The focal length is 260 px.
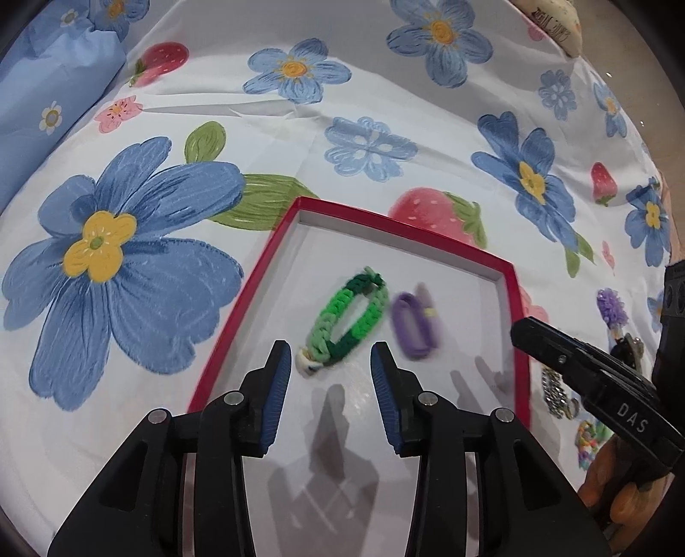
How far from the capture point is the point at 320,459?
131 millimetres

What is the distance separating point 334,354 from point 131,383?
13.5 centimetres

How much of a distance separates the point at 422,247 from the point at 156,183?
0.852 ft

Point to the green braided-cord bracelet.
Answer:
[347, 321]

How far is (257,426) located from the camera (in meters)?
0.07

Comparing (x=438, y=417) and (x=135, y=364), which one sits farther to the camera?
(x=135, y=364)

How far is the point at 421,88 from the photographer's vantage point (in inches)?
11.83

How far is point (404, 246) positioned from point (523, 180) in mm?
320

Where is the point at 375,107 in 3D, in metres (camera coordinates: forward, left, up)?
(0.298, -0.061, 0.236)

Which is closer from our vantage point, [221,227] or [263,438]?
[263,438]

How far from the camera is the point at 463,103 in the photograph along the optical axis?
0.31 meters

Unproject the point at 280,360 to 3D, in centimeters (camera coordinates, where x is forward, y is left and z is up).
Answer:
(10.2, 2.0, -3.1)

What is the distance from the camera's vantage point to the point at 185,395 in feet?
0.44

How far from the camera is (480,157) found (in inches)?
12.66

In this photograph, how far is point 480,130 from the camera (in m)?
0.33

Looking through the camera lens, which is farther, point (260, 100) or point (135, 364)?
point (260, 100)

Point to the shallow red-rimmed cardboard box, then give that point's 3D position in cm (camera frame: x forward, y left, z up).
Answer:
[253,291], at (17.1, 5.1, -0.6)

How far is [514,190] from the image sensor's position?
1.012 ft

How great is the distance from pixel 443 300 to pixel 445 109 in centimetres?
31.7
